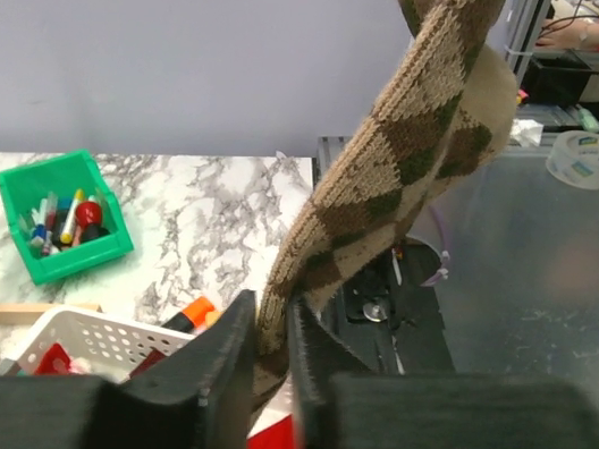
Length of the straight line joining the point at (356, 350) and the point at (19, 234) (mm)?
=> 410 mm.
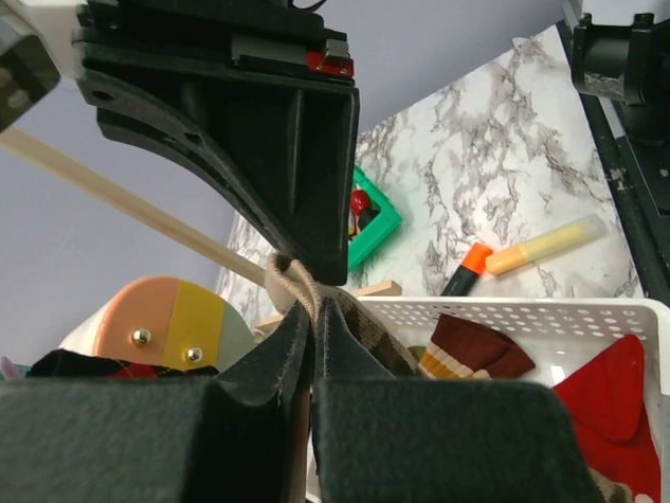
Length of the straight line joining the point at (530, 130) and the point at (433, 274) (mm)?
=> 223 mm.
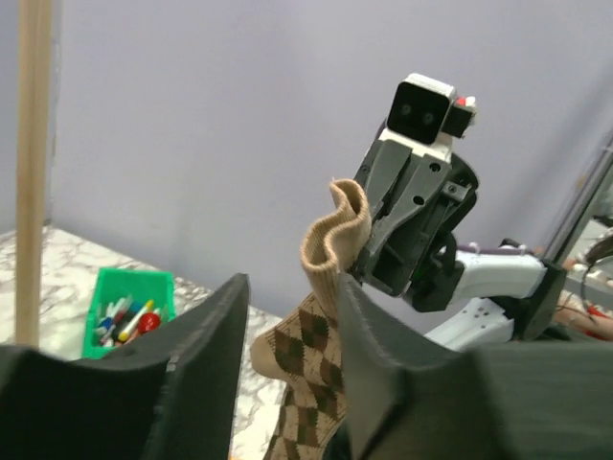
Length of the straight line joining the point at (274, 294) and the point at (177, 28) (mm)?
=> 573 mm.
